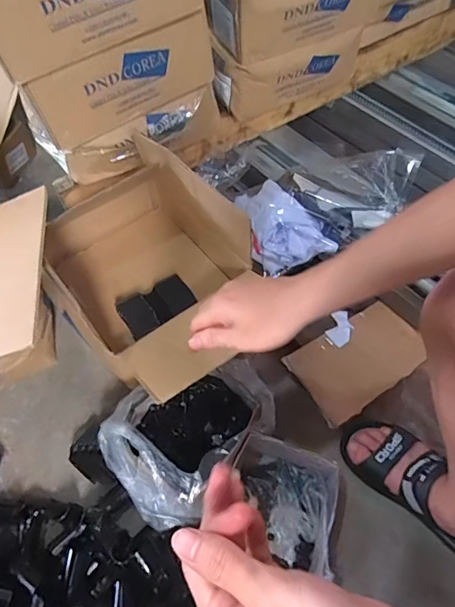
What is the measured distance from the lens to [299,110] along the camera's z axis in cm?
104.0

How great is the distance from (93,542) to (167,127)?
0.693 meters

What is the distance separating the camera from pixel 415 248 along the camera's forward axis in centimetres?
38.3

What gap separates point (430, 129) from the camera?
105.5cm

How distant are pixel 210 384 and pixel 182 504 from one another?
209 millimetres

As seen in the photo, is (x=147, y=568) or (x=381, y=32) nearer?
(x=147, y=568)

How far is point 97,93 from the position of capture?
2.283ft

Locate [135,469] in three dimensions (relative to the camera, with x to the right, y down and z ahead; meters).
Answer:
(-0.133, 0.239, 0.659)

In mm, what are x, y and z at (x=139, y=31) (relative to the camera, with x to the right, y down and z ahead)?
(-130, -405, 649)

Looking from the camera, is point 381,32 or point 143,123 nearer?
point 143,123

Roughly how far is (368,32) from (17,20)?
0.779 m

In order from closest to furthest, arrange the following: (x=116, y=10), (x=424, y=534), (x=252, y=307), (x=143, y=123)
(x=252, y=307)
(x=116, y=10)
(x=424, y=534)
(x=143, y=123)

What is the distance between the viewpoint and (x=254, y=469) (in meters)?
0.716

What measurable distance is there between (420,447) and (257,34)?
74.7 cm

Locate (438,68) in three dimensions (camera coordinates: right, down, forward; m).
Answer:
(0.598, -0.671, 1.255)

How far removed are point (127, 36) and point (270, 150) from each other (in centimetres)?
43.9

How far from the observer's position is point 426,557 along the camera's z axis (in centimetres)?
68.2

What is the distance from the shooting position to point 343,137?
1063 mm

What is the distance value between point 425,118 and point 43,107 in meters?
0.875

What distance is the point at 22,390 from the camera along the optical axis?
815mm

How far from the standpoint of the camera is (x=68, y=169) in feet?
2.719

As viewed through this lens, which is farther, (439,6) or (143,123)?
(439,6)

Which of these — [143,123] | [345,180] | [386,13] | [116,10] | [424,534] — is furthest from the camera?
[386,13]
